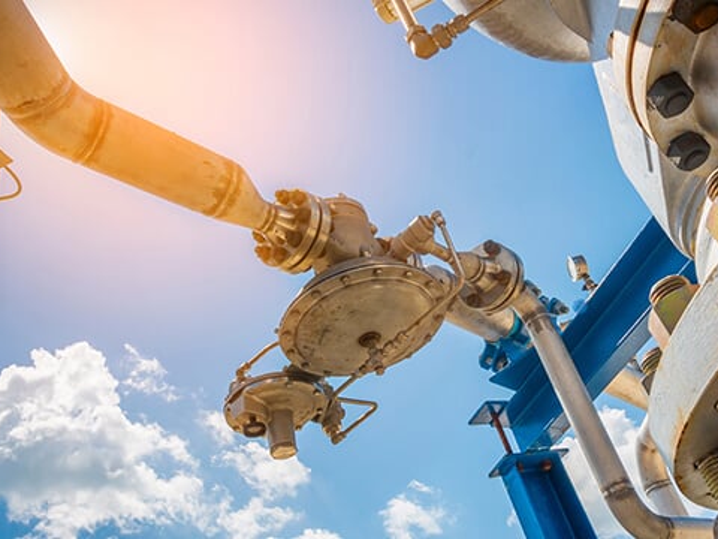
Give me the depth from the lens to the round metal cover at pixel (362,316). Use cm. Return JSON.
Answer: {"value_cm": 188}
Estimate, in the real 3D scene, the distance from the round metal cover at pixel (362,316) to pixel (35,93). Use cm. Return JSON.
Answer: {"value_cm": 77}
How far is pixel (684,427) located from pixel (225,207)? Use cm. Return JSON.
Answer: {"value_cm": 107}
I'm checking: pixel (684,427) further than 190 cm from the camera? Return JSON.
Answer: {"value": false}
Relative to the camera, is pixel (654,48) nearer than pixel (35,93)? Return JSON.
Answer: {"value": true}
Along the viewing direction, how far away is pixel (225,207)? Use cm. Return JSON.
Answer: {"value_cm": 183}
